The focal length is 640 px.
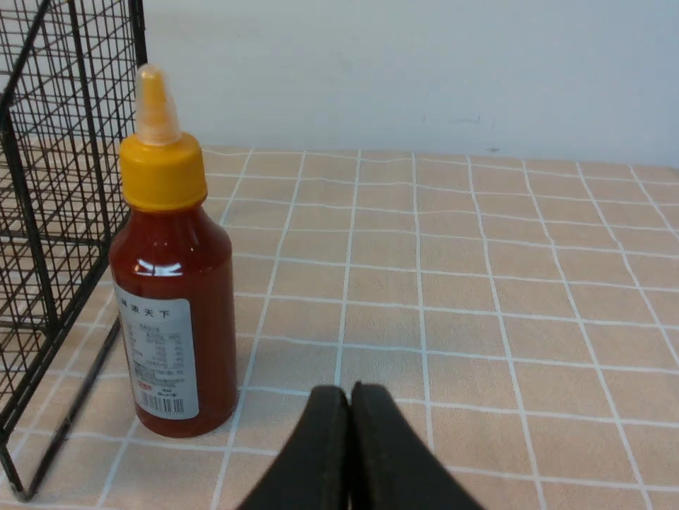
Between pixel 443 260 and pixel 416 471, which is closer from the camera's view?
pixel 416 471

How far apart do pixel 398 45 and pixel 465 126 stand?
0.317 feet

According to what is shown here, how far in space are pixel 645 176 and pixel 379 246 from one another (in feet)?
0.920

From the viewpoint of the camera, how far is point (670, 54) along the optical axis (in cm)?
54.3

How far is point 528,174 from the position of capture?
1.883 ft

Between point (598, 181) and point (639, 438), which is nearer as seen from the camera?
point (639, 438)

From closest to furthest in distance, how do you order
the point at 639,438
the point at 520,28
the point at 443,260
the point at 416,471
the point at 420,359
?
the point at 416,471 < the point at 639,438 < the point at 420,359 < the point at 443,260 < the point at 520,28

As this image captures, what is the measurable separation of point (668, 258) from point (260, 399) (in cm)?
32.1

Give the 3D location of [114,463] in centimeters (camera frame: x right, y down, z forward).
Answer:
(-10.5, 9.7, 29.7)

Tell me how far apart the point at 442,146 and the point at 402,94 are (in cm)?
6.3

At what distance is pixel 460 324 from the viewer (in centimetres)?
39.7

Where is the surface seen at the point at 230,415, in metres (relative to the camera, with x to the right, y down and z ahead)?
(-0.056, 0.081, 0.324)

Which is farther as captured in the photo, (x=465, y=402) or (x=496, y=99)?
(x=496, y=99)

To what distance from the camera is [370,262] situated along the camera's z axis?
0.447 meters

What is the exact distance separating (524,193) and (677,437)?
0.257 m

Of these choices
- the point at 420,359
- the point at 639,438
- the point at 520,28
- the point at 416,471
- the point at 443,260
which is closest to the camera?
the point at 416,471

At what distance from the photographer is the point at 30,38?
0.260m

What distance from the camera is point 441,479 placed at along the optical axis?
0.269 feet

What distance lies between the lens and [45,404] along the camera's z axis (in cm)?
32.4

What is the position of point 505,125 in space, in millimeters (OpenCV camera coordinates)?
(149, -116, 582)

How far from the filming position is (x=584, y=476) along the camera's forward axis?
0.307 m

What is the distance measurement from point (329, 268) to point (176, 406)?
0.554 feet

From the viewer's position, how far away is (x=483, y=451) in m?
0.316
